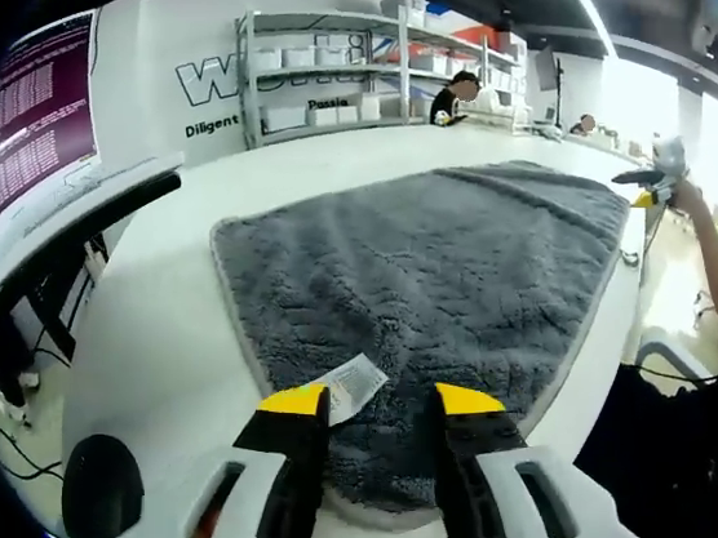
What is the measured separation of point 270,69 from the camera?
170.5 centimetres

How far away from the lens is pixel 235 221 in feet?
1.006

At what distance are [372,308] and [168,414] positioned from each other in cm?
14.8

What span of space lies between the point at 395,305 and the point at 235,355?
109 millimetres

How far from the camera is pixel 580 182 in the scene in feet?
1.366

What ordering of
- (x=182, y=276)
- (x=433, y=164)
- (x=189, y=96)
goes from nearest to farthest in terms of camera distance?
(x=182, y=276)
(x=433, y=164)
(x=189, y=96)

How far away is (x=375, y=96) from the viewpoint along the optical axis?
94.36 inches

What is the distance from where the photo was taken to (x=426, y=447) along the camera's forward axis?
95mm

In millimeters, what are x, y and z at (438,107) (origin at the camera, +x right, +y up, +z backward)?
(624, 1312, -1879)

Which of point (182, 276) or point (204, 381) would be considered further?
point (182, 276)

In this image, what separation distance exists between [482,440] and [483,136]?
1226 mm

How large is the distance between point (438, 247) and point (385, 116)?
2897 mm

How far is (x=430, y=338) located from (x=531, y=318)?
70 mm

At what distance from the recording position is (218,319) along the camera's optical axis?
7.40 inches

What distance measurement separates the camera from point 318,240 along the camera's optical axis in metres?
0.252

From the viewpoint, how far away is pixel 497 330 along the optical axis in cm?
14.4

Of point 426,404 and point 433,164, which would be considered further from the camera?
point 433,164

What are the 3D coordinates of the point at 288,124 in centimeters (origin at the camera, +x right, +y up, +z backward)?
(-65.0, 129.0, -216.5)

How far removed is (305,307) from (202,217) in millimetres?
312

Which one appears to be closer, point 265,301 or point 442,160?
point 265,301

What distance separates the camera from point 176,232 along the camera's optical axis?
34.1 centimetres

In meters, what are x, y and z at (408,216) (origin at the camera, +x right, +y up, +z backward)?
(0.054, 0.058, -0.292)

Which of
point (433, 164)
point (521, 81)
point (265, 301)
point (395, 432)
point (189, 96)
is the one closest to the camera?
point (395, 432)
